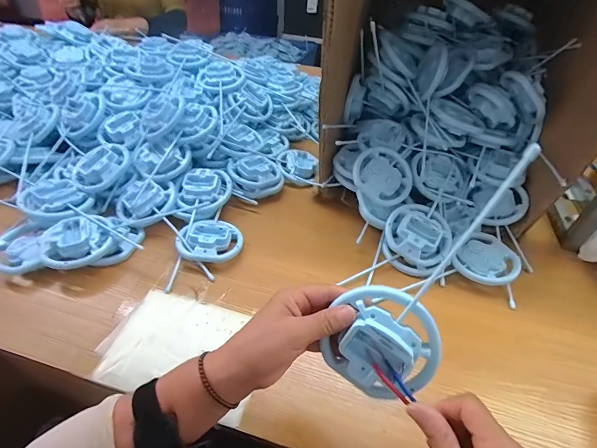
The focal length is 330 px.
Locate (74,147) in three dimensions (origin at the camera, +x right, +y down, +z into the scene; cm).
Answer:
(-47.4, -16.3, 70.4)

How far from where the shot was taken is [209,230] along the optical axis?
1.821ft

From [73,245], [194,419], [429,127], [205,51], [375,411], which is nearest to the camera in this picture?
[194,419]

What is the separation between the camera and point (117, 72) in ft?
2.498

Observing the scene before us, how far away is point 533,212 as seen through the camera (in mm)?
569

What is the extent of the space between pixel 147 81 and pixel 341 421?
74.6cm

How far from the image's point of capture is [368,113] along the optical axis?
2.299 ft

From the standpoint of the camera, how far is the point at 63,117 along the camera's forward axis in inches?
28.58

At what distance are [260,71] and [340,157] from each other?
38.0cm

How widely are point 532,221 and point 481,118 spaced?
0.207 meters

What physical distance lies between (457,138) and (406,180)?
0.137 meters

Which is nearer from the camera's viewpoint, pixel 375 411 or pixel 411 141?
pixel 375 411

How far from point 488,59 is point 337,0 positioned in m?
0.347

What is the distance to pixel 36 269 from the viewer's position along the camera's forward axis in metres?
0.523

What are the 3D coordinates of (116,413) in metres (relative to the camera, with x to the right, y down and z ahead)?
(-0.153, 0.159, 0.281)

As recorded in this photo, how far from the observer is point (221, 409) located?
29.2 centimetres

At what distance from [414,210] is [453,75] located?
0.917 feet

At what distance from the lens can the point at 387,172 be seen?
0.573 m

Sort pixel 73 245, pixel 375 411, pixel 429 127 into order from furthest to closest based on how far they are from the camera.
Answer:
pixel 429 127 > pixel 73 245 > pixel 375 411

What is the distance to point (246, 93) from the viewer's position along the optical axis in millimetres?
744

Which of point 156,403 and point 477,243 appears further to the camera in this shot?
point 477,243

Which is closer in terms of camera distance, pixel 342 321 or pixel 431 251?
pixel 342 321

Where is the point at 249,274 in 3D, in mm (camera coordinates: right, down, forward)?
(-81, 83, 548)
